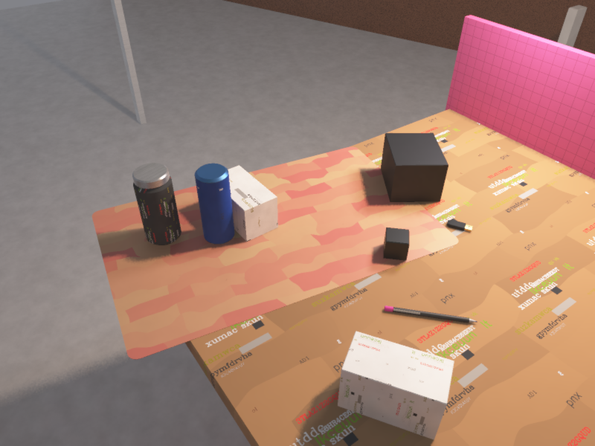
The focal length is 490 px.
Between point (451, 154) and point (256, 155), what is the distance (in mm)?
1451

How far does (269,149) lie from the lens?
8.052 feet

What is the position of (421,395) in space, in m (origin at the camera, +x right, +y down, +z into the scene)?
(0.135, 0.187, 0.539)

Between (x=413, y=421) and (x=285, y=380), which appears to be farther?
(x=285, y=380)

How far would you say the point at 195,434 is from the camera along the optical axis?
1.319 meters

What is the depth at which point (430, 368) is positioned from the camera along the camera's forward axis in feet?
1.854

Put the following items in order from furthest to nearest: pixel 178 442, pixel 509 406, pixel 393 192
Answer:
pixel 178 442
pixel 393 192
pixel 509 406

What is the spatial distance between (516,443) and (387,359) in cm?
18.1

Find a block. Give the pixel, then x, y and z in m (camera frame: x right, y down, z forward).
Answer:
[396, 244], at (0.159, 0.034, 0.793)

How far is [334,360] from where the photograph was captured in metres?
0.665

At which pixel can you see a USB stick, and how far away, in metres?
(459, 225), 0.874 metres

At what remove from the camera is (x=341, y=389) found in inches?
23.13

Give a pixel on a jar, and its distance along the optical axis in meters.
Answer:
(157, 204), 0.779 meters

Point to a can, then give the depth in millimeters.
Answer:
(215,203), 783 millimeters

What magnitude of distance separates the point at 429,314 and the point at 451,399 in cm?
13.1

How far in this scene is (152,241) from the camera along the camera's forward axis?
83.1cm

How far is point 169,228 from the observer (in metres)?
0.818

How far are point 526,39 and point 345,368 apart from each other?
32.11 inches

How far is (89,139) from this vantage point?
2526mm

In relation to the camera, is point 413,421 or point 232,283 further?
point 232,283

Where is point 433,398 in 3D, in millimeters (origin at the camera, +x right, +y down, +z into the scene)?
(148, 190, 536)
